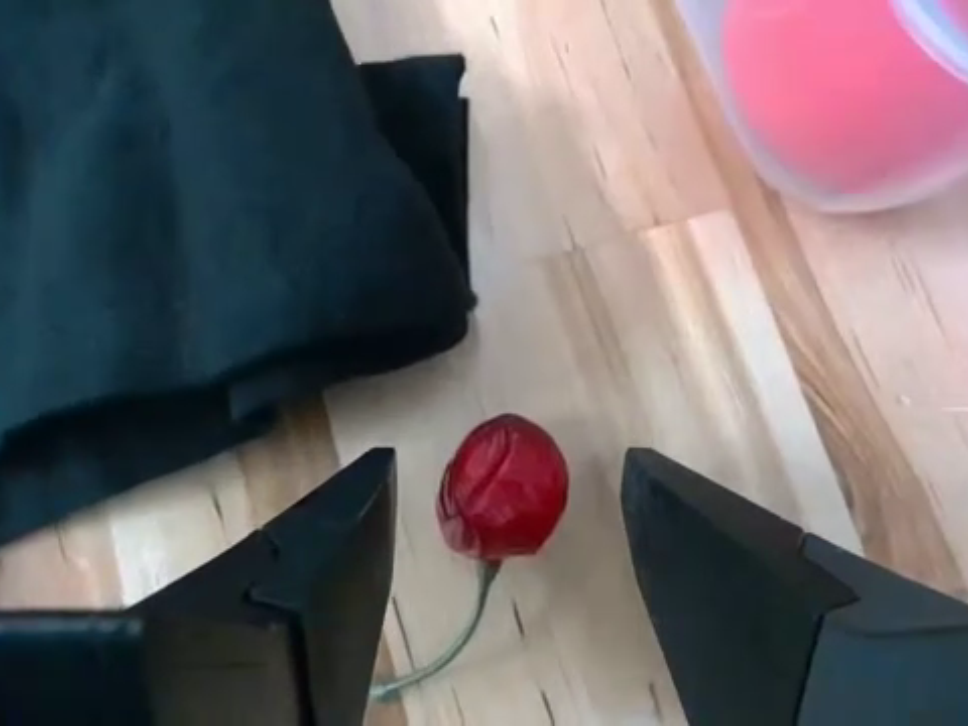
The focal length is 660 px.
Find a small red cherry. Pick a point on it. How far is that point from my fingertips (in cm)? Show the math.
Where the fingertips would meet: at (522, 483), depth ≈ 11.0 cm
Small red cherry: at (501, 487), depth ≈ 10.5 cm
Ahead = object depth - fingertip depth = 10.5 - 11.0 = -0.5 cm
Right of the fingertips ≈ -0.4 cm
Down from the fingertips ≈ 0.0 cm
Total distance = √(ahead² + right² + down²) = √((-0.5)² + (-0.4)² + 0.0²) = 0.6 cm
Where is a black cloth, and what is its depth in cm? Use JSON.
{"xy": [77, 222], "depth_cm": 11.1}
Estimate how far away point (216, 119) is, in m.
0.104
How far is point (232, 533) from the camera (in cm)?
11.8
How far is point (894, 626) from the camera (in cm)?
5.3
